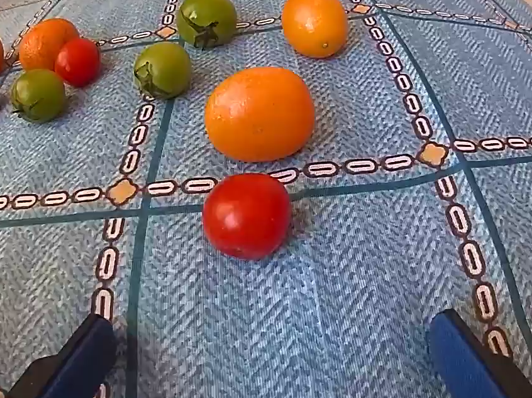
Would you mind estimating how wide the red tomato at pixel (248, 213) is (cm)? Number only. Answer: 2.7
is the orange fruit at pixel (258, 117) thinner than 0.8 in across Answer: No
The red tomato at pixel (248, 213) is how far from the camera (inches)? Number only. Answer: 4.4
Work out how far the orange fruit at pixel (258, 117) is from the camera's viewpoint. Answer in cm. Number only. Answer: 13.1
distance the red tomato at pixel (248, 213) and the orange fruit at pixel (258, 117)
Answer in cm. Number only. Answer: 3.8
